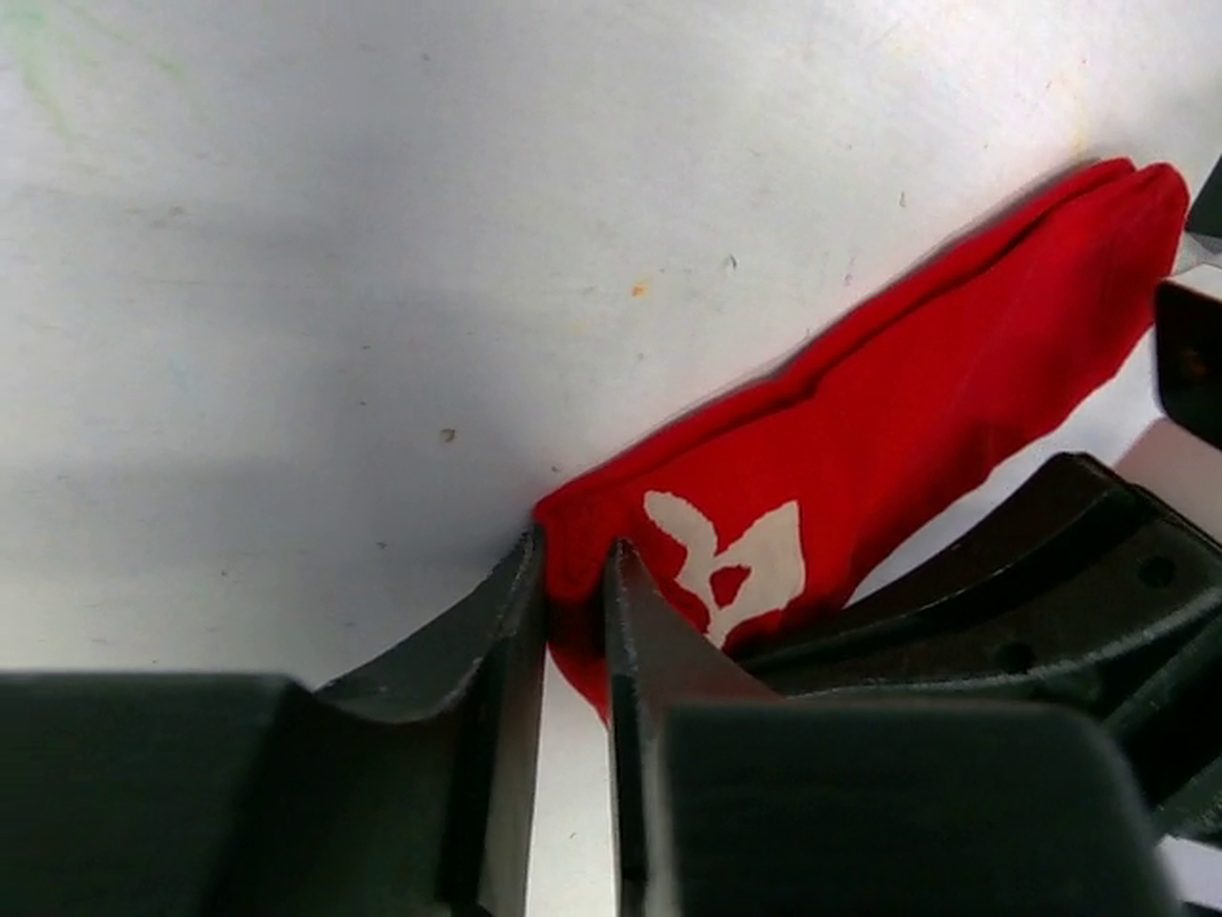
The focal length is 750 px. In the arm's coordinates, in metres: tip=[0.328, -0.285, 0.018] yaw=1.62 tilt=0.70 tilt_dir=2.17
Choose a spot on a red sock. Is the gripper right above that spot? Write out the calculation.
Red sock: at (766, 501)
Where the gripper would land: (576, 550)
Gap right in the picture ≈ 0.050 m
Gap up in the picture ≈ -0.004 m
Picture right, in the arm's axes = (cos(yaw), sin(yaw)) = (cos(1.62), sin(1.62)) = (-0.049, 0.999)
Picture up, in the arm's axes = (-sin(yaw), cos(yaw)) = (-0.999, -0.049)
Move = gap right × picture right + gap up × picture up = 0.050 × (-0.049, 0.999) + (-0.004) × (-0.999, -0.049) = (0.002, 0.050) m
New position = tip + move = (0.328, -0.285) + (0.002, 0.050) = (0.330, -0.235) m
Length of the move = √(0.002² + 0.050²) = 0.050 m
Lined up (within 0.02 m)? 0.050 ≥ 0.02, so no
